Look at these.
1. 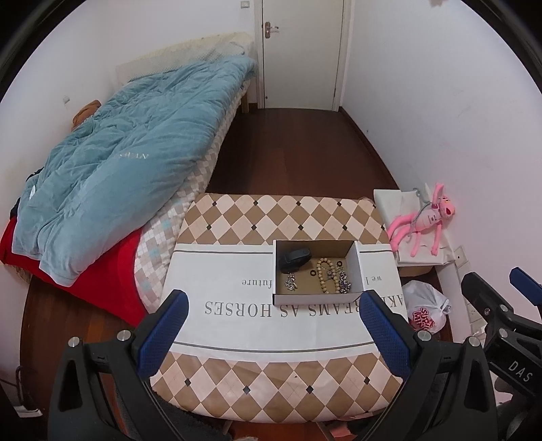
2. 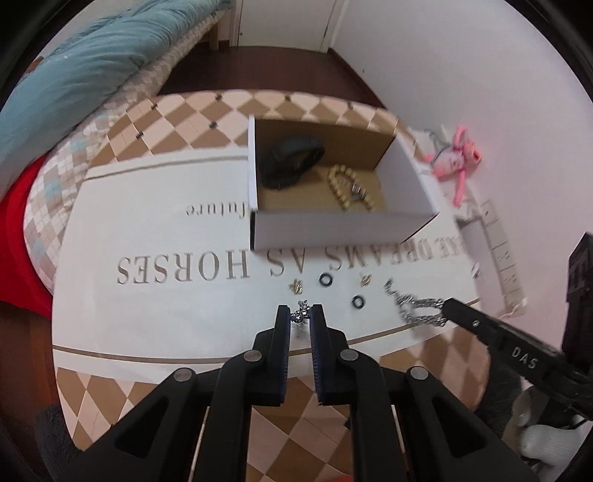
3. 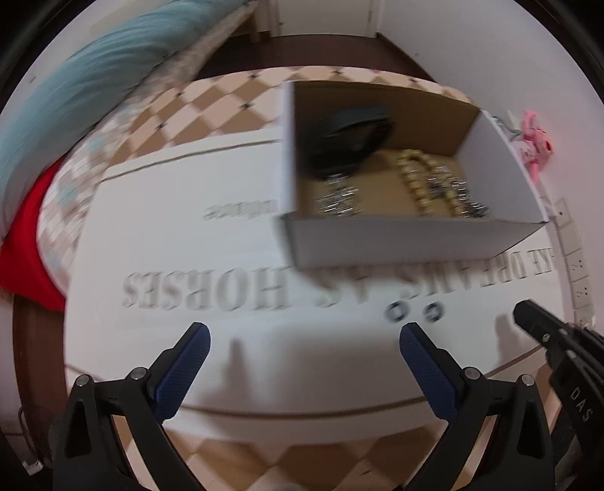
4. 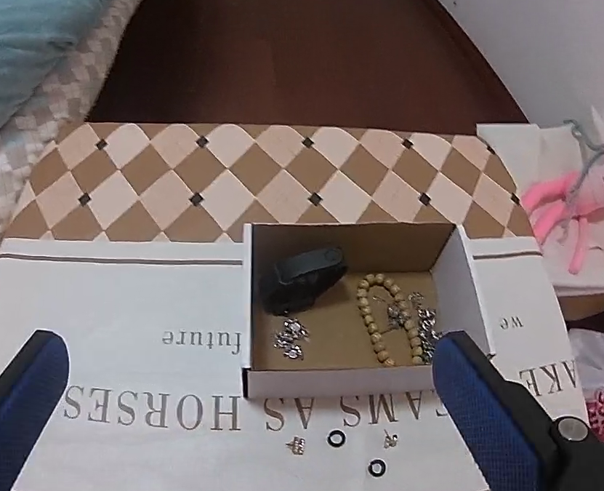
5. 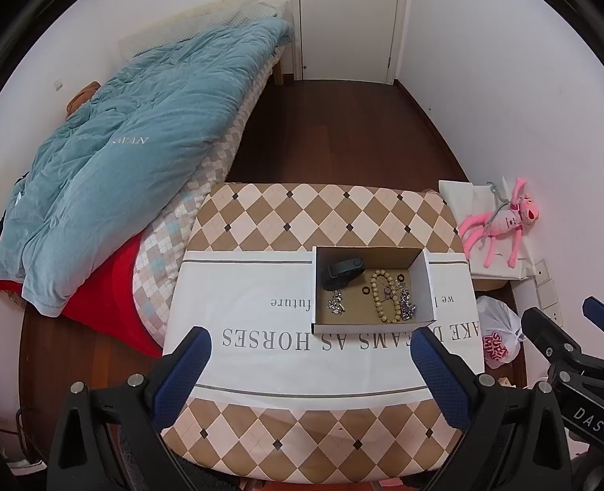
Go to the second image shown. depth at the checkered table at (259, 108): 31.0 centimeters
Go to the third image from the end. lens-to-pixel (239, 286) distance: 15.4 centimeters
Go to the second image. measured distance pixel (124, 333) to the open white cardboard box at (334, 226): 22.1 centimeters
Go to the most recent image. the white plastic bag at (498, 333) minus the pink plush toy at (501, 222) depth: -9.6 centimeters
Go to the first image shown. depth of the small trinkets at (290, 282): 44.4 centimeters
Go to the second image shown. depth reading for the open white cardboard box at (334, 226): 19.2 centimeters
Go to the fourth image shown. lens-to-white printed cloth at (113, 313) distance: 35.9 centimeters
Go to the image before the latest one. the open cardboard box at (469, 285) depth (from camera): 33.7 centimeters
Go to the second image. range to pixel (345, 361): 7.4 centimeters
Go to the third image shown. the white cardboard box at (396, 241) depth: 11.8 centimeters
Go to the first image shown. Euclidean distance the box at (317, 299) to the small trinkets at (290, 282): 8.2 centimeters
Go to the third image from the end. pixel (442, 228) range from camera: 10.0 centimeters
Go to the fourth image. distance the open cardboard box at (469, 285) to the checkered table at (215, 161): 29.1 centimeters
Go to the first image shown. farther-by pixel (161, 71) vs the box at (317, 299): 100.1 centimeters
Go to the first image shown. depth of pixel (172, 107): 85.3 centimeters
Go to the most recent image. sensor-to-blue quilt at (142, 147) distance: 39.0 centimeters
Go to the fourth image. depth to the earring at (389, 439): 32.2 centimeters
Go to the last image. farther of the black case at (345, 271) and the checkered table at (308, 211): the checkered table
